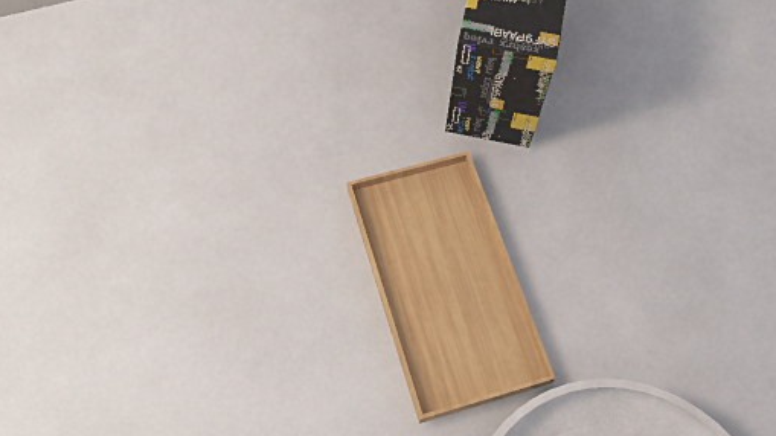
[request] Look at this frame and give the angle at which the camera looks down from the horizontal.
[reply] About 66°
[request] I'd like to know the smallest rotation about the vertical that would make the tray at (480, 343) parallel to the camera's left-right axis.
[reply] About 73°
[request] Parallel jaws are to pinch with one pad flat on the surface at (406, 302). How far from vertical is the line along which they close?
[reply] About 0°
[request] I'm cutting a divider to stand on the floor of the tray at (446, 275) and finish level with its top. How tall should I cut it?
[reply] About 9 mm
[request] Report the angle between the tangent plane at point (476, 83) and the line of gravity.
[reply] About 0°
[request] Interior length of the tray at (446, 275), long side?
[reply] About 142 mm
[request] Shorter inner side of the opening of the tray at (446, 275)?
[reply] About 73 mm
